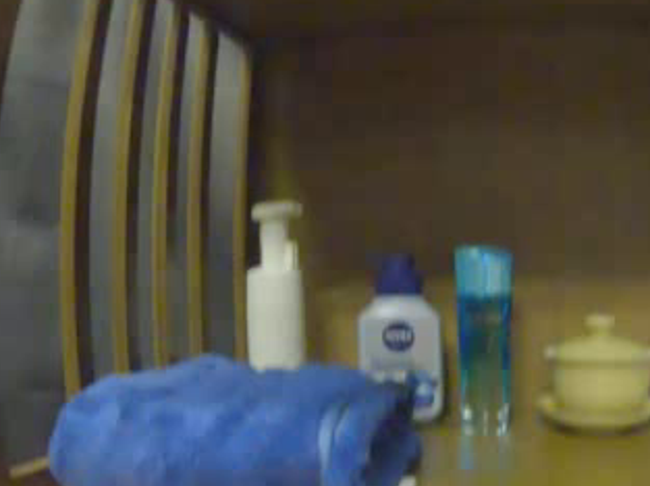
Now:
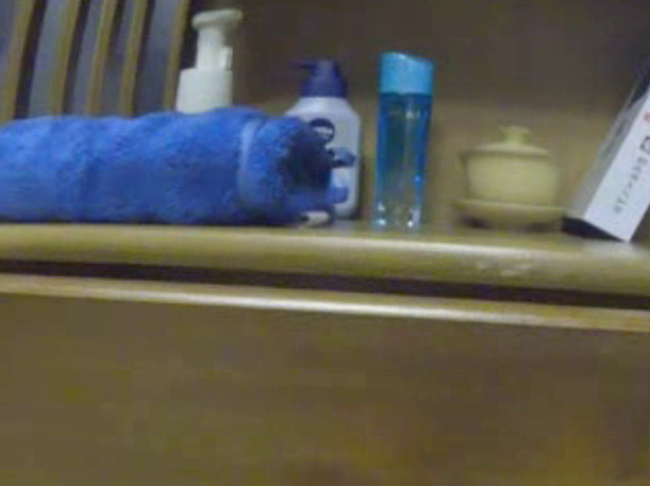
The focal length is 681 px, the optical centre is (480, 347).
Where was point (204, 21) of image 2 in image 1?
[264, 214]
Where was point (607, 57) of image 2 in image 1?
out of view
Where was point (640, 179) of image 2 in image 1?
out of view
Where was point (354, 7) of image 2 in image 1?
[418, 170]
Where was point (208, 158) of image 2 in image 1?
[288, 471]
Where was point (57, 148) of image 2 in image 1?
[131, 444]
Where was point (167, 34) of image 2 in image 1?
[227, 216]
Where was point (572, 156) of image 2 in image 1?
out of view
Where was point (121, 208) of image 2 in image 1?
out of view
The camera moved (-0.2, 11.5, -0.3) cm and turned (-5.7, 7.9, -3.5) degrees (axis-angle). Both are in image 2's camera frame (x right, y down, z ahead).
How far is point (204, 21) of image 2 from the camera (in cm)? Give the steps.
In image 1: (264, 214)
Lens distortion: too large to triangulate
Estimated depth ≈ 42.6 cm
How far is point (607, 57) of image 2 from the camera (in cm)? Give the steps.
In image 1: out of view, so can't triangulate
Estimated depth ≈ 52.8 cm
